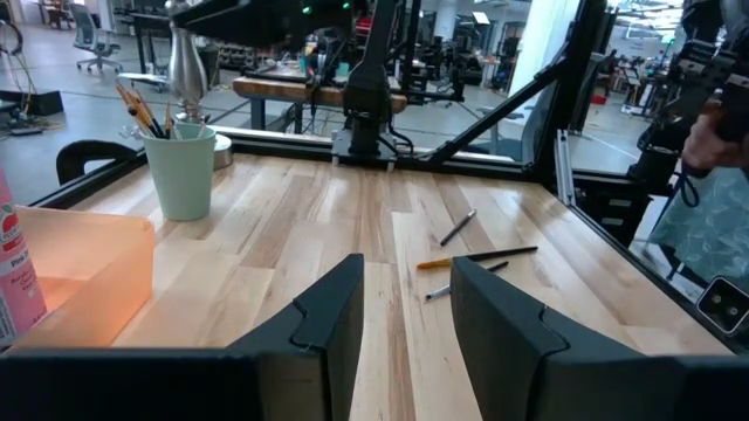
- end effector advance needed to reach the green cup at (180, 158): 334 mm
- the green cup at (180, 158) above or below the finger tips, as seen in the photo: above
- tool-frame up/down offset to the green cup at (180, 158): down by 31 mm
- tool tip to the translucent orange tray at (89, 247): 360 mm
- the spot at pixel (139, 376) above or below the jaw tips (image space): below
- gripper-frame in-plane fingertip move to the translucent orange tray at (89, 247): left by 274 mm / down by 89 mm
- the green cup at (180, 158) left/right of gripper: left
